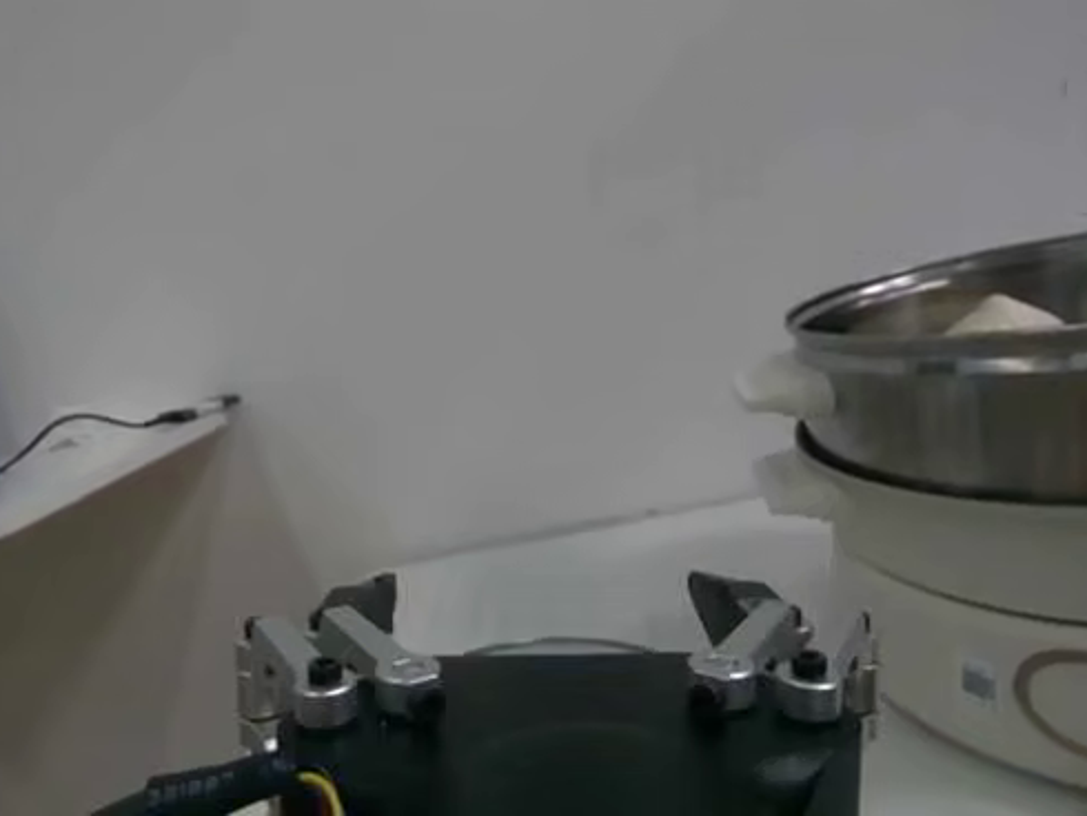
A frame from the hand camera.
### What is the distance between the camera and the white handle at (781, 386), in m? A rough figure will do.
0.39 m.

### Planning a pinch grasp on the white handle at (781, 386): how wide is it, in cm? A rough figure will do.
5 cm.

